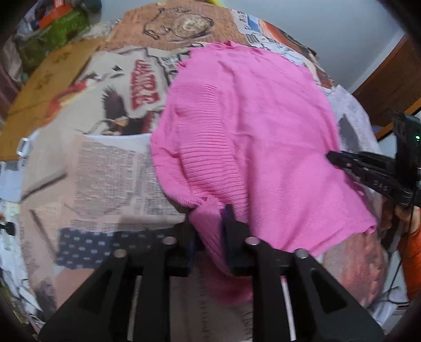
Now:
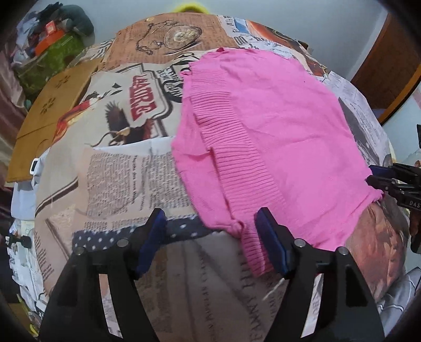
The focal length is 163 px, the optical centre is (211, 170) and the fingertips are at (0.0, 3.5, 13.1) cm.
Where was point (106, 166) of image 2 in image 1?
[97, 159]
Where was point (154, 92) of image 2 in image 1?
[157, 81]
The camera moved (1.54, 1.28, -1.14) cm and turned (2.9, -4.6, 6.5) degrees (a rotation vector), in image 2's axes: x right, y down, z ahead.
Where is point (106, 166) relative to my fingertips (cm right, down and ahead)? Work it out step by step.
Same point in image 1: (97, 159)
Lens distortion: large, but it has little effect on this depth
With the camera's turn undone = (97, 159) rotated by (-2.9, 4.6, -6.5) degrees = (115, 179)
Parallax in y = 179 - 166 = 13 px
Pixels from centre = 179 - 170 = 9 px
Depth = (focal length × move down - pixels from centre × move ahead) / parallax = (163 × 1.28 - 9 × (-1.14)) / 13 = (208.64 - (-10.26)) / 13 = 218.9 / 13 = 16.8 cm
Right of the camera ≈ -12.8 cm
Down from the camera ≈ -0.4 cm
From the fingertips = (right, down, depth) - fingertips = (-12.8, -0.4, 16.8) - (0.0, 3.5, 13.1) = (-12.8, -3.9, 3.7) cm
Between the fingers? no
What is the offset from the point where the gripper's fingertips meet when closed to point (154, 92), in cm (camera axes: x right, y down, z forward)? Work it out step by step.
Same point in image 1: (157, 81)
Lens distortion: too large to triangulate
Depth by eye ≈ 22.0 cm
Right of the camera ≈ -8.8 cm
Down from the camera ≈ -12.1 cm
From the fingertips = (right, down, depth) - fingertips = (-8.8, -12.1, 22.0) - (0.0, 3.5, 13.1) = (-8.8, -15.6, 8.9) cm
Between the fingers? no
